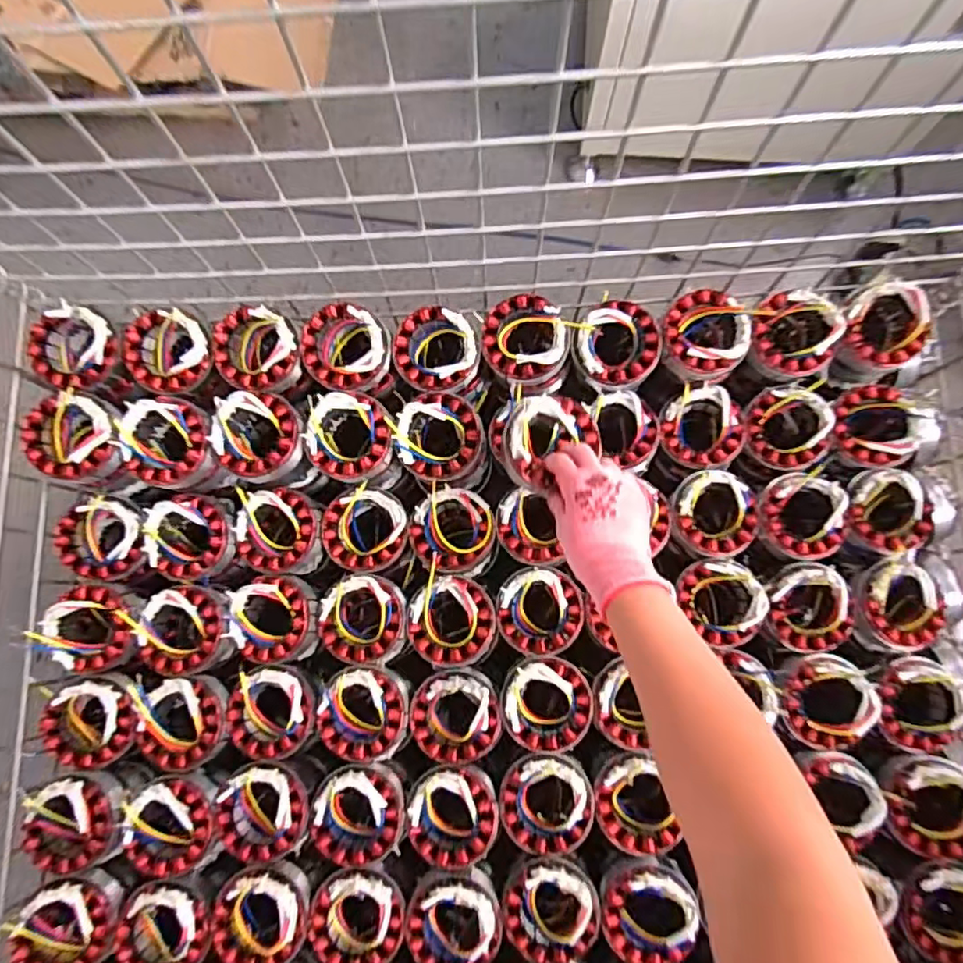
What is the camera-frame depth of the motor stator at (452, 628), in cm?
62.6
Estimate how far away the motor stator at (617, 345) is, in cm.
63.0
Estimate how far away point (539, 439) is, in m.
0.539
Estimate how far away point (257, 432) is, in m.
0.584
